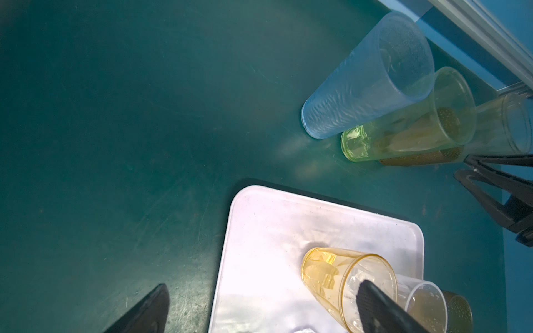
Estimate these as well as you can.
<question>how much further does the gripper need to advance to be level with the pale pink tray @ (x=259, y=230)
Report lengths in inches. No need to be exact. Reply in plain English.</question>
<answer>The fingertips would draw even with the pale pink tray @ (x=259, y=230) after a forward move of 5 inches.</answer>
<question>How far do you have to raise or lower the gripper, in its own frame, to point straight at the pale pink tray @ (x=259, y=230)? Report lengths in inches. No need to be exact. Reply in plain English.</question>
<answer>For the arm to point straight at the pale pink tray @ (x=259, y=230), its up/down shift in the gripper frame is 3 inches down.</answer>
